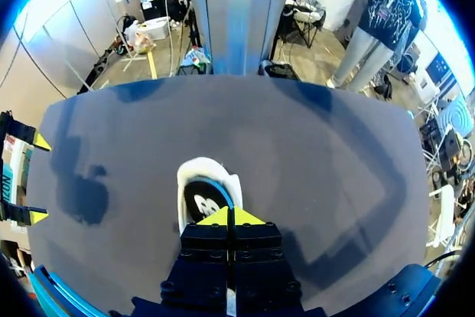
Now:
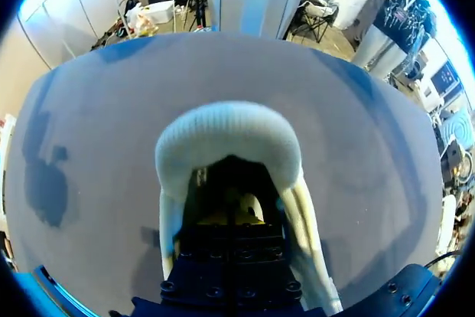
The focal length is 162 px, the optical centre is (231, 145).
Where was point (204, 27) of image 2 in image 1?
[199, 47]
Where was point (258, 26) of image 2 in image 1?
[242, 51]
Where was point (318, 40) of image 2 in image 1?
[309, 45]
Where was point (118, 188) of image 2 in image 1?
[148, 188]
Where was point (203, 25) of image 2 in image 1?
[197, 45]
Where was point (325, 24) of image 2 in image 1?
[314, 28]
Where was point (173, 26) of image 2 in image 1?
[170, 42]
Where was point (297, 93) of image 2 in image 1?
[259, 120]
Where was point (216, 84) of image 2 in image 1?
[205, 120]
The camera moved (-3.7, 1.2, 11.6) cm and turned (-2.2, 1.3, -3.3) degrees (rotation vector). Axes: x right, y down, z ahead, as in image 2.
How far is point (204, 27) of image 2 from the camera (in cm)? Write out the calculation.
In image 1: (199, 47)
Lens distortion: too large to triangulate
Depth: about 82.2 cm
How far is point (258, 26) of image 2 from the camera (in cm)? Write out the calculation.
In image 1: (242, 51)
Lens distortion: too large to triangulate
Depth: about 44.3 cm
